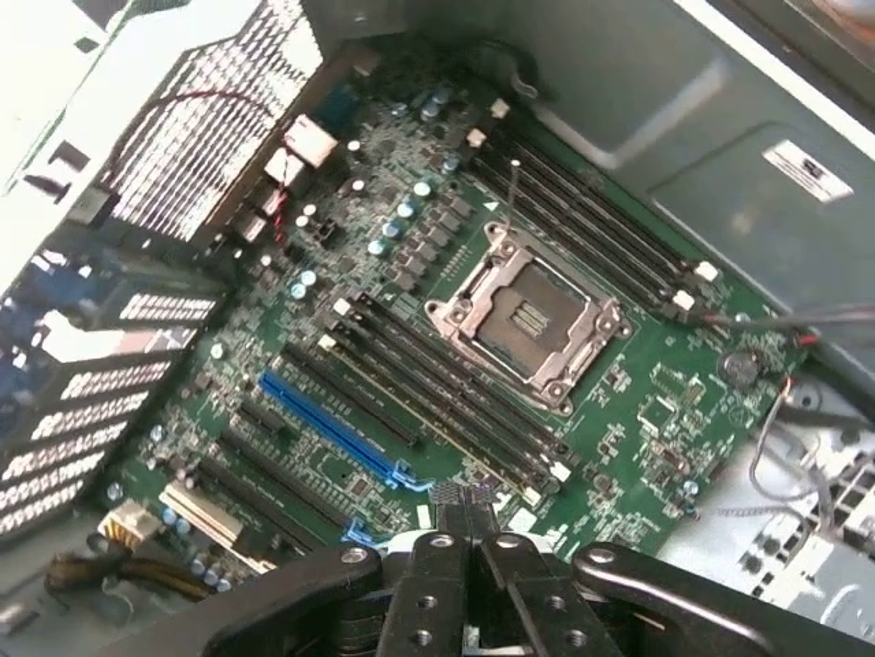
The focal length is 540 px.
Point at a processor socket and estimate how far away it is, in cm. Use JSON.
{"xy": [527, 315], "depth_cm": 30.7}
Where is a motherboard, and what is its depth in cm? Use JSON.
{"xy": [460, 308], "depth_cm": 30.1}
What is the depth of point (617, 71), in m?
0.23
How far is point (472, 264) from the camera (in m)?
0.31
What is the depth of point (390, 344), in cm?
30.2
